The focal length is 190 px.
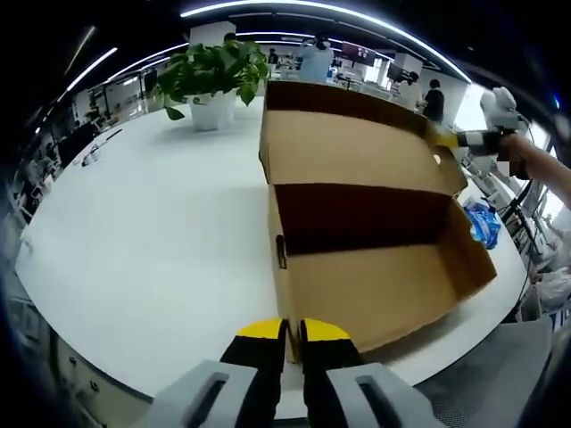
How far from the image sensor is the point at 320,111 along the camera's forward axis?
22.2cm

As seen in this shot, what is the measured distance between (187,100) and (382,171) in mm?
531

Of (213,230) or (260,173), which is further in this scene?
(260,173)

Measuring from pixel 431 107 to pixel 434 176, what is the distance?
3408 mm

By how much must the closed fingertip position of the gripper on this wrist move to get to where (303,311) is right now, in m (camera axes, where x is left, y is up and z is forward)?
(-0.012, -0.030, 0.055)

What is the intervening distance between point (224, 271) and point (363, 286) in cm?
16.4

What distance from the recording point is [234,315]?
18.1 cm

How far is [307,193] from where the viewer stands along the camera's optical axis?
0.577 ft

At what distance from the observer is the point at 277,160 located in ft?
0.621

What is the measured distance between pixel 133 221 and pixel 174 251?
0.416ft

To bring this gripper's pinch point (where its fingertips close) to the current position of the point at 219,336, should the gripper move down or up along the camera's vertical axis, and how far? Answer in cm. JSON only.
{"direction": "down", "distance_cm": 5.7}

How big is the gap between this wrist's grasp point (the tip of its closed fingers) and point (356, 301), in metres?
0.098

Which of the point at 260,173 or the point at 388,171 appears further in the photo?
the point at 260,173

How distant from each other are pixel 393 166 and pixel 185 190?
1.112ft

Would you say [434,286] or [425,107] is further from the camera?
[425,107]

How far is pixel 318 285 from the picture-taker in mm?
197

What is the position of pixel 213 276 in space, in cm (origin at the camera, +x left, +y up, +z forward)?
(9.6, -5.2, 20.5)

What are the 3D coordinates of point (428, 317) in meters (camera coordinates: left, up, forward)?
(-0.173, -0.110, 0.178)

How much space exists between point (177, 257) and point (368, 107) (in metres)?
0.357

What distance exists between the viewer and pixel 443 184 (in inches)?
9.34

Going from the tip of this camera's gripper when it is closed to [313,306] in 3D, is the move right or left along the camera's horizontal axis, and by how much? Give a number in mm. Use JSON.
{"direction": "right", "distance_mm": 22}

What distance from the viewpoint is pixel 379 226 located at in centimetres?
22.5

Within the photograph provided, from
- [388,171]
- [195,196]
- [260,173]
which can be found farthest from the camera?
[260,173]

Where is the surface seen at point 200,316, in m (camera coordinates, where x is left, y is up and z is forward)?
(0.103, -0.092, 0.172)

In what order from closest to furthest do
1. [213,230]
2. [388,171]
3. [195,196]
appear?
[388,171]
[213,230]
[195,196]

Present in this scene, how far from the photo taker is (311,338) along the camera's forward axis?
0.083 metres

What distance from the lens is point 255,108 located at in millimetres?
649
